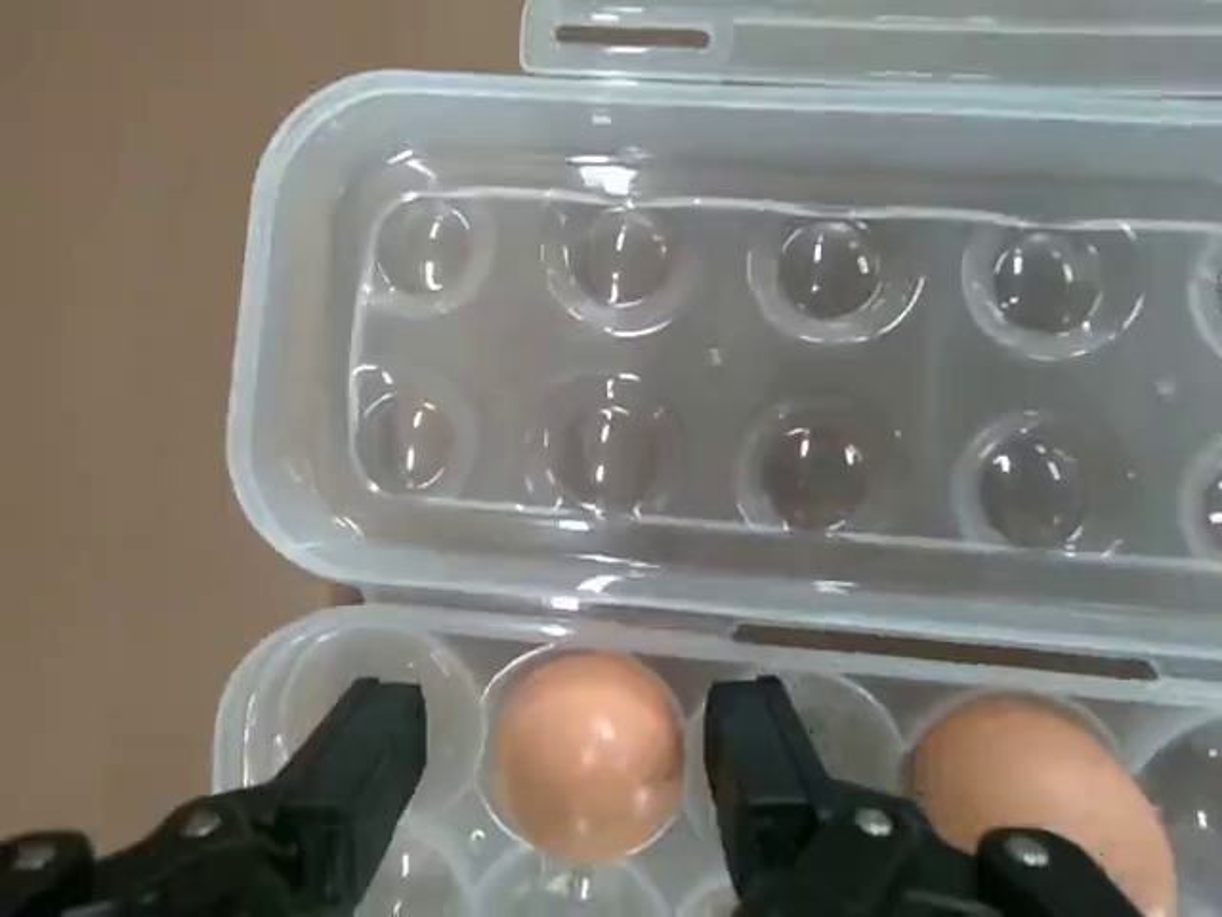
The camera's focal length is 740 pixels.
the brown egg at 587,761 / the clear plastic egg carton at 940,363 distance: 11 cm
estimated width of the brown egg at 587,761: 4 cm
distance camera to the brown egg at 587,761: 15 cm
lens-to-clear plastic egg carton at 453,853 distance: 18 cm
